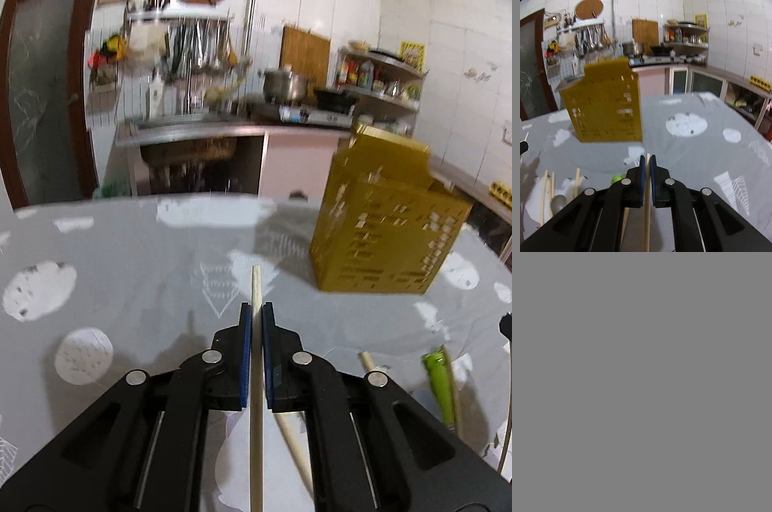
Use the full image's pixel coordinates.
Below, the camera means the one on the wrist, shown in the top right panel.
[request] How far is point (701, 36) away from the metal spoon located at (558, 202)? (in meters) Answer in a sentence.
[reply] The vector from point (701, 36) to the metal spoon located at (558, 202) has a length of 2.247 metres.
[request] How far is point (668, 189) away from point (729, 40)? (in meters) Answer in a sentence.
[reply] The vector from point (668, 189) to point (729, 40) has a length of 2.005 metres.
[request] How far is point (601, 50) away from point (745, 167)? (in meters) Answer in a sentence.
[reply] The vector from point (601, 50) to point (745, 167) has a length of 1.610 metres.
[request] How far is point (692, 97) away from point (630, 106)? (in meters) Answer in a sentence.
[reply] The vector from point (692, 97) to point (630, 106) has a length of 0.303 metres.
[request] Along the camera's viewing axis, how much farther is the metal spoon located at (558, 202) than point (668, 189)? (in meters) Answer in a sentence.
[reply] Along the optical axis, the metal spoon located at (558, 202) is offset behind point (668, 189) by 0.057 metres.
